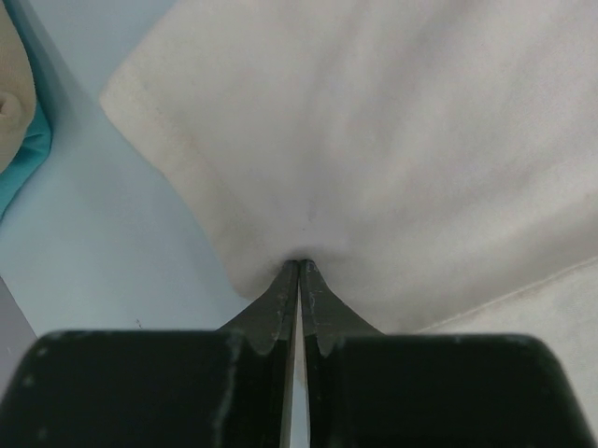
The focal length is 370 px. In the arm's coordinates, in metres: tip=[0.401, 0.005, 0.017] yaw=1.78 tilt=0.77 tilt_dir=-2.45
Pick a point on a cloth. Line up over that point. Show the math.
Cloth: pixel (404, 144)
Spot straight below the gripper: (302, 266)
Error right in the picture ≈ 0.040 m
Error up in the picture ≈ 0.050 m
Picture right, in the arm's axes = (cos(yaw), sin(yaw)) = (cos(1.78), sin(1.78)) = (-0.208, 0.978)
Picture up, in the arm's axes = (-sin(yaw), cos(yaw)) = (-0.978, -0.208)
Move = error right × picture right + error up × picture up = 0.040 × (-0.208, 0.978) + 0.050 × (-0.978, -0.208) = (-0.057, 0.029) m
New position = tip + move = (0.401, 0.005) + (-0.057, 0.029) = (0.344, 0.034) m
Distance to move = √((-0.057)² + 0.029²) = 0.064 m
Lined up before moving (within 0.02 m)? 0.064 ≥ 0.02, so no
